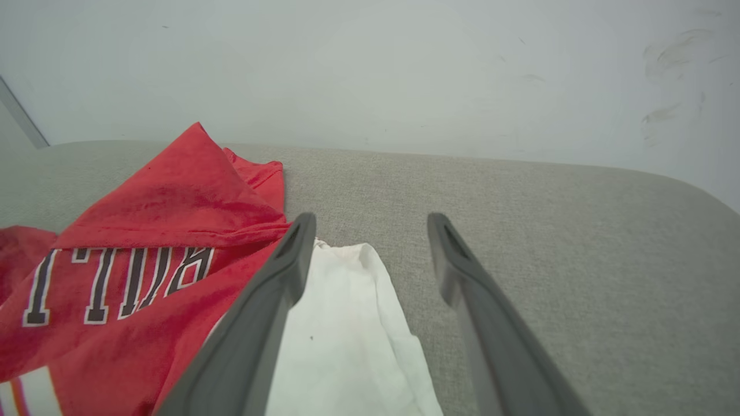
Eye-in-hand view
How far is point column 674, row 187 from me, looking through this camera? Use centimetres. 31.4cm
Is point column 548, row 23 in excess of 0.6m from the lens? no
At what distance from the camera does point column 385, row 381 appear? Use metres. 0.147m
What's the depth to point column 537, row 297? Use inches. 7.6in
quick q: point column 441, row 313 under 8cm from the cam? no
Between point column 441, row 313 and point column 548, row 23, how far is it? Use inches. 17.4in
